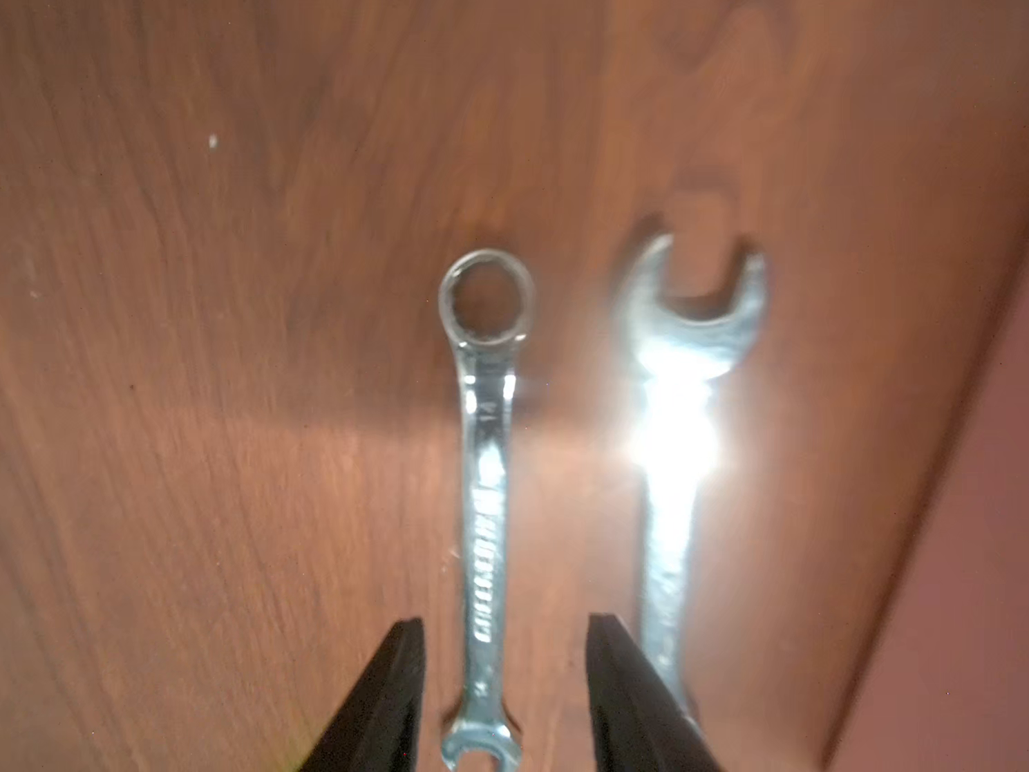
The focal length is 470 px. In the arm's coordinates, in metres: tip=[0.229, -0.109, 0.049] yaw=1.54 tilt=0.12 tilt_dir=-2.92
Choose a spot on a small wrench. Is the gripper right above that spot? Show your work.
Small wrench: at (486, 488)
Spot straight below the gripper: (517, 495)
Offset right in the picture ≈ -0.008 m
Offset up in the picture ≈ 0.004 m
Picture right, in the arm's axes = (cos(yaw), sin(yaw)) = (cos(1.54), sin(1.54)) = (0.031, 1.000)
Picture up, in the arm's axes = (-sin(yaw), cos(yaw)) = (-1.000, 0.031)
Move = offset right * picture right + offset up * picture up = -0.008 * (0.031, 1.000) + 0.004 * (-1.000, 0.031) = (-0.004, -0.008) m
New position = tip + move = (0.229, -0.109) + (-0.004, -0.008) = (0.225, -0.117) m
Distance to move = sqrt((-0.004)^2 + (-0.008)^2) = 0.009 m
Lined up (within 0.02 m)? 0.009 < 0.02, so yes
